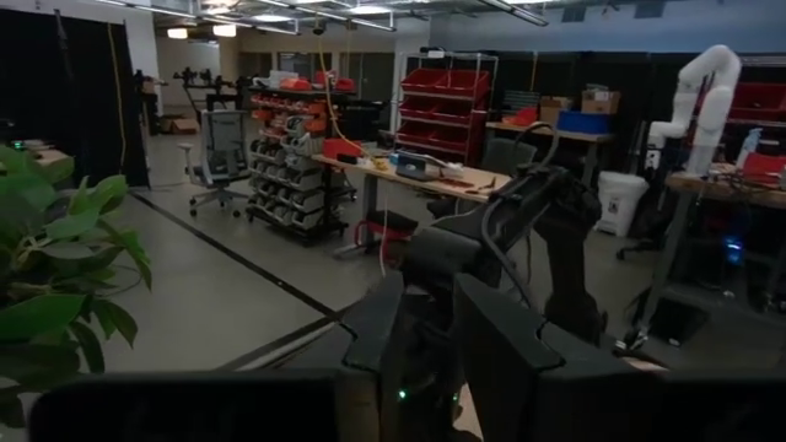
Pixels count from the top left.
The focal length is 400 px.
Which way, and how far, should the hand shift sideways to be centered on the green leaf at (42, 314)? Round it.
The left-right offset of the green leaf at (42, 314) with respect to the end effector is 20 cm to the left.
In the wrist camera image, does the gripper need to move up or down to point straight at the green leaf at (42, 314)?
In this camera frame, the fingers aim at the green leaf at (42, 314) once they move down.
